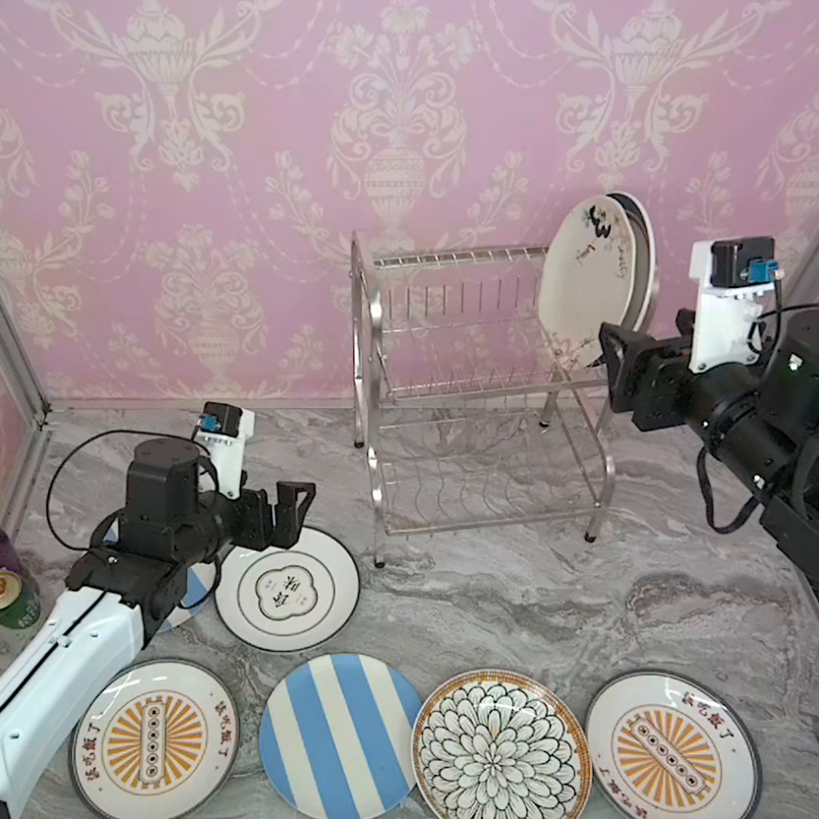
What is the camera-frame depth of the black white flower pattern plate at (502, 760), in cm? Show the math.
True span ≈ 20.5 cm
Edge pixels: (412, 760), (592, 760)
Span in pixels = 592 - 412 = 180 px
Focal length ≈ 730 px
Depth = focal length × true span / span in pixels = 730 × 20.5 / 180 = 83.1 cm
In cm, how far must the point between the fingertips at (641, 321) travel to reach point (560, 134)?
41.1
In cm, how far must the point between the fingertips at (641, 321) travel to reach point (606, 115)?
41.6
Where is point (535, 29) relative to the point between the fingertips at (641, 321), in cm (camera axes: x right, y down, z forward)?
-4.2, -36.9, 19.3
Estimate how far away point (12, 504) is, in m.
1.164
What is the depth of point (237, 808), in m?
0.835
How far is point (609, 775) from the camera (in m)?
0.841
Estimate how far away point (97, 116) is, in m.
0.903
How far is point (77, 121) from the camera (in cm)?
90.8
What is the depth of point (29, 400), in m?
1.239
